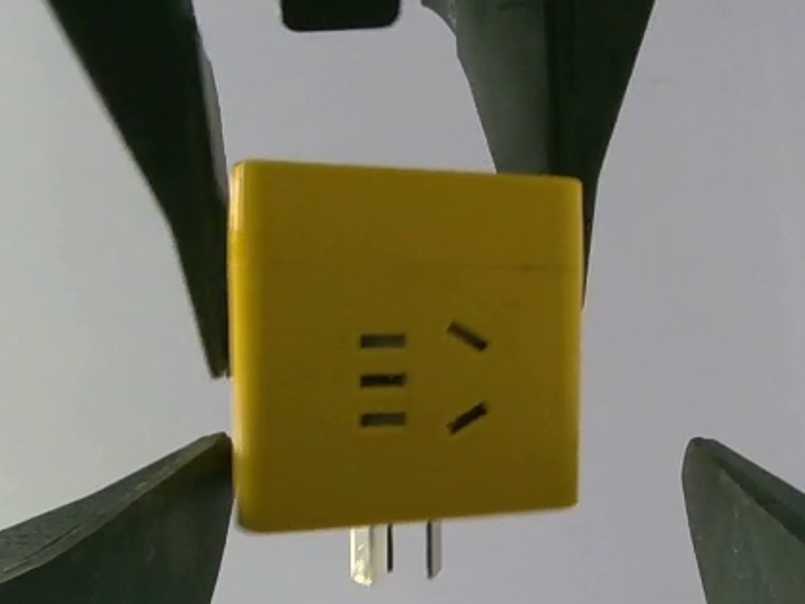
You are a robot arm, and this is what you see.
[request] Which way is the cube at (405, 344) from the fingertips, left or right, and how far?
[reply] Probably 0.006 m left.
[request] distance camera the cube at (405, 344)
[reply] Roughly 0.113 m from the viewpoint.
